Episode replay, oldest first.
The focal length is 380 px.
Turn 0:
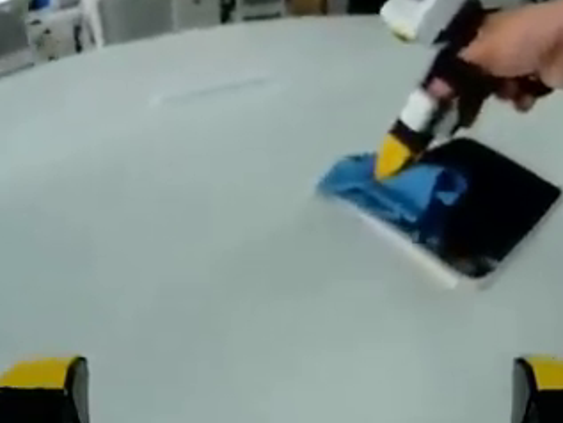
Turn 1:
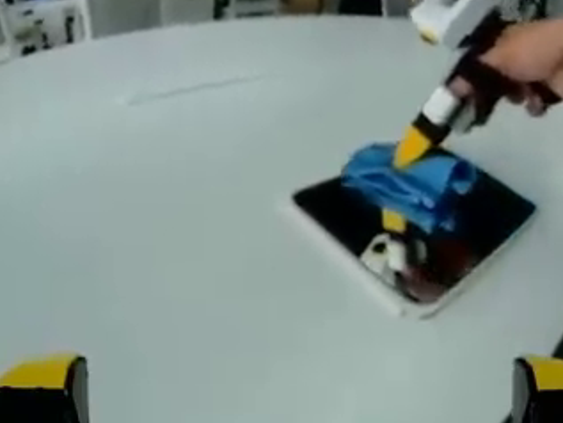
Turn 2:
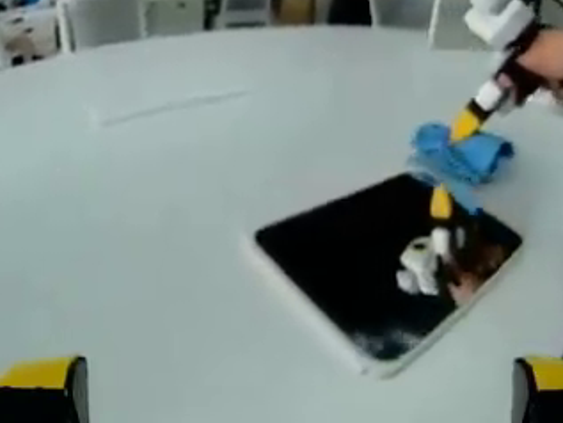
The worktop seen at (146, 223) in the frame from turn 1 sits 31.7 cm from the camera.
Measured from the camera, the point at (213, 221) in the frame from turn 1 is 32.4 cm away.
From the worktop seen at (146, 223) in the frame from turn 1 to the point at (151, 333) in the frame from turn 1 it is 11.6 cm.
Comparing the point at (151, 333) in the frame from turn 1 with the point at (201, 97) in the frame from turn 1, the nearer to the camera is the point at (151, 333) in the frame from turn 1.
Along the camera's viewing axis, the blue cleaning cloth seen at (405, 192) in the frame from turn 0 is 32.2 cm out.
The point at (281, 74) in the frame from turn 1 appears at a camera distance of 66.7 cm.
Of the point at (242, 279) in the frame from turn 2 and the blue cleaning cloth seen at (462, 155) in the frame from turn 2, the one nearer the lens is the point at (242, 279) in the frame from turn 2.
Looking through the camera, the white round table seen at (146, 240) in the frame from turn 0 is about 31.0 cm away.
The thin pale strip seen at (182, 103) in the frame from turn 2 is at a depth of 58.6 cm.
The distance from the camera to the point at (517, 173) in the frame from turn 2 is 46.3 cm.
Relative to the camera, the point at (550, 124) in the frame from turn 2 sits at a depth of 66.2 cm.
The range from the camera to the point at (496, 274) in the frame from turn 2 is 29.6 cm.
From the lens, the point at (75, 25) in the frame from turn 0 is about 226.7 cm away.
